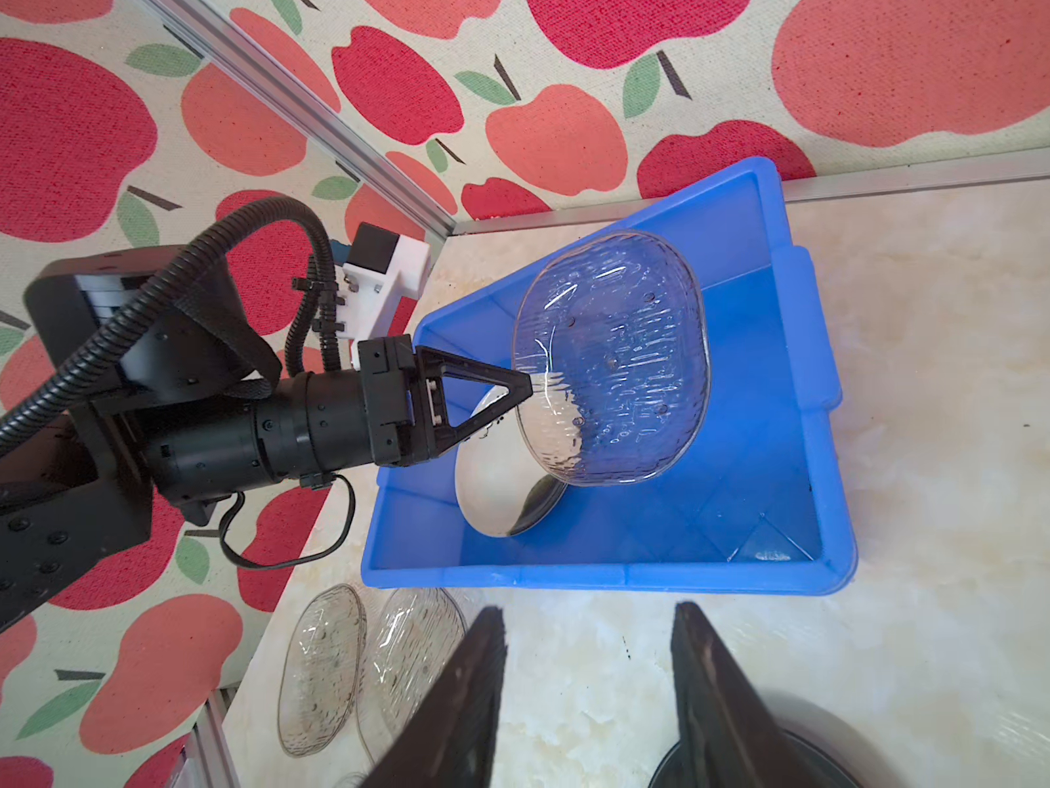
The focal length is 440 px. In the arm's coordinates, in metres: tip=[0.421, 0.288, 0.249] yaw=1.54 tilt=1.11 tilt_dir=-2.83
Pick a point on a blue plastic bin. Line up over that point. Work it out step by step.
Blue plastic bin: at (739, 523)
Spot straight below the gripper: (799, 647)
Error right in the image: about -0.021 m
Error up in the image: about 0.068 m
Image right, in the arm's axes = (cos(yaw), sin(yaw)) = (cos(1.54), sin(1.54)) = (0.031, 1.000)
Image up, in the arm's axes = (-sin(yaw), cos(yaw)) = (-1.000, 0.031)
Move = error right * image right + error up * image up = -0.021 * (0.031, 1.000) + 0.068 * (-1.000, 0.031) = (-0.069, -0.019) m
New position = tip + move = (0.421, 0.288) + (-0.069, -0.019) = (0.352, 0.269) m
Length of the move = sqrt((-0.069)^2 + (-0.019)^2) = 0.072 m
Lined up before moving (within 0.02 m)? 0.072 >= 0.02, so no
